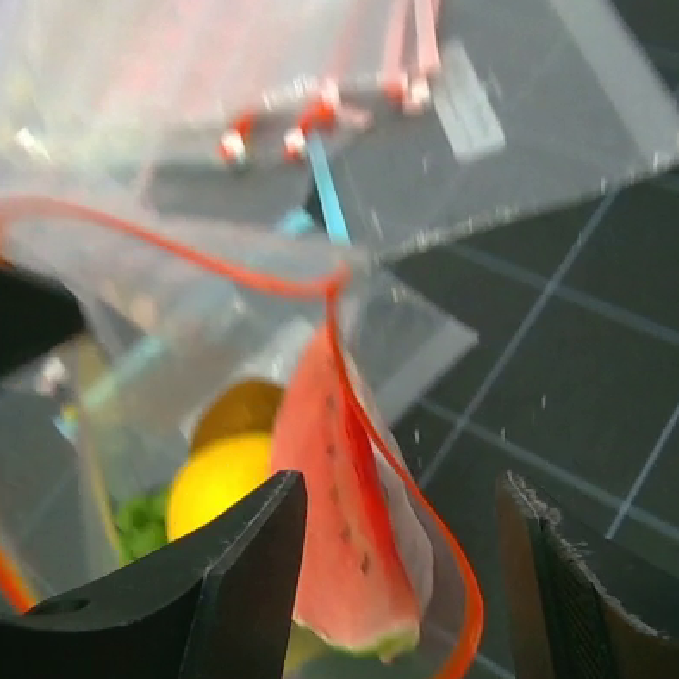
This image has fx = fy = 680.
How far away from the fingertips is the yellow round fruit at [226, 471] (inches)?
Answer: 7.3 in
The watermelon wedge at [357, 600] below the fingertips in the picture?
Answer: Yes
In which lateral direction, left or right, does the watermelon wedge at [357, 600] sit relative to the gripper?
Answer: Left
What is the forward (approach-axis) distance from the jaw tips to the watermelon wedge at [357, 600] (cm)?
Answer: 1.2 cm
